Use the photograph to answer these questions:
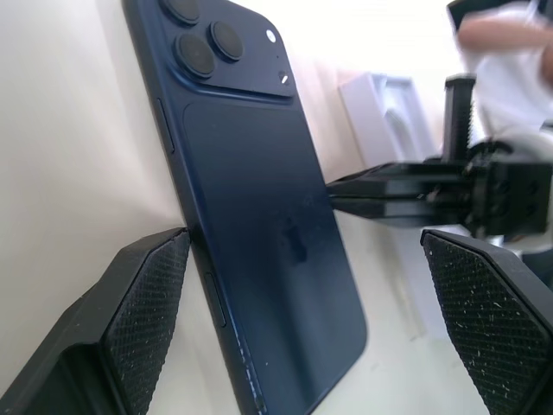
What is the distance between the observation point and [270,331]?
10.7cm

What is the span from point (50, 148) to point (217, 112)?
5.0cm

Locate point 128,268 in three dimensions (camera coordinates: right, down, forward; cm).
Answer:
(-3.1, 1.2, 7.0)

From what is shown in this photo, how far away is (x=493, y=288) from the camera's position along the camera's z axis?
6.8 cm

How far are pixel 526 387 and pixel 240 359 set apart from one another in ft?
0.224

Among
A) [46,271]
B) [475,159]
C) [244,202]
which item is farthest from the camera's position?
[475,159]

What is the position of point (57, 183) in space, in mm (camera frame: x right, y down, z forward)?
(-55, -6, 84)

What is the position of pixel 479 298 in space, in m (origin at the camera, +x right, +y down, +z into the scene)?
(0.044, 0.019, 0.073)

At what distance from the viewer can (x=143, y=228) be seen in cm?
9.7

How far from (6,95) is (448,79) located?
0.188 metres

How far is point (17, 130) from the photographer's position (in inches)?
3.18

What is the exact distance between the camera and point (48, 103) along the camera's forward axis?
0.285 feet

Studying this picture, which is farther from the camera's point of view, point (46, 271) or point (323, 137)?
point (323, 137)

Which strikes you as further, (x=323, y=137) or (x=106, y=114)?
(x=323, y=137)

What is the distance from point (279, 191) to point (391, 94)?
0.570ft

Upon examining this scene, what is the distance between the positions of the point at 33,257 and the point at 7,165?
2.2 centimetres

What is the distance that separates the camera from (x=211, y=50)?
0.381ft

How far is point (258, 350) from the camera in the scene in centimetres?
10.2

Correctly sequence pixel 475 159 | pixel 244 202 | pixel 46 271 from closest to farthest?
pixel 46 271
pixel 244 202
pixel 475 159

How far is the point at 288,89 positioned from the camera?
0.151 metres

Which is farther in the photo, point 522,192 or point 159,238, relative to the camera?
point 522,192

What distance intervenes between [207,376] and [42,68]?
0.316ft

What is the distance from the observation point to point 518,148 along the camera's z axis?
0.164m
